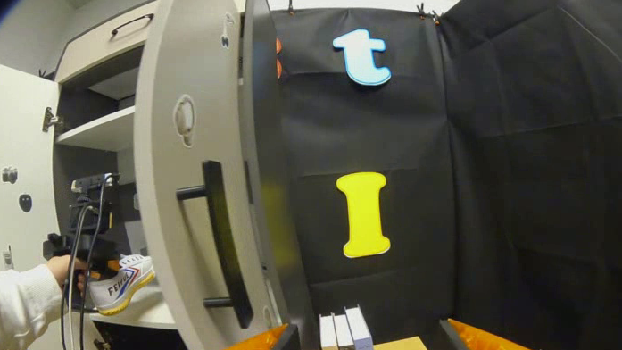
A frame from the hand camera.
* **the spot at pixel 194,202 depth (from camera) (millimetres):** 231
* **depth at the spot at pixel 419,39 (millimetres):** 1034
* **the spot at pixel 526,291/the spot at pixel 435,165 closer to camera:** spot at pixel 526,291
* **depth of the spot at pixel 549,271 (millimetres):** 530
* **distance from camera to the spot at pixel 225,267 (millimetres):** 192
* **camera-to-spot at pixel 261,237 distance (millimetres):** 416
